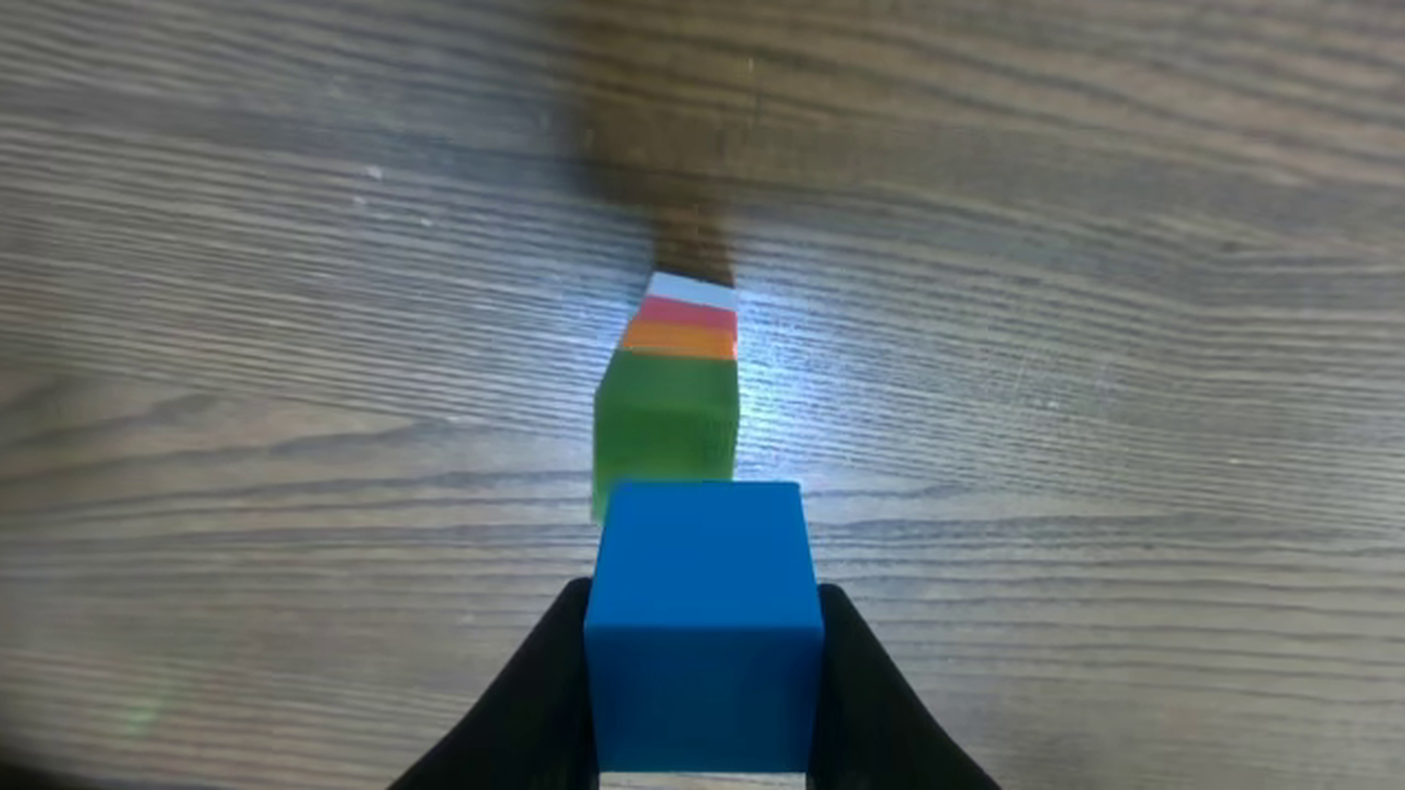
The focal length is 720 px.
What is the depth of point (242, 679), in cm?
28.9
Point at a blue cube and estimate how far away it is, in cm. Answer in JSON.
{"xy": [705, 626], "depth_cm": 8.2}
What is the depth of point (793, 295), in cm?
22.3
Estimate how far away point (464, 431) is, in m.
0.243
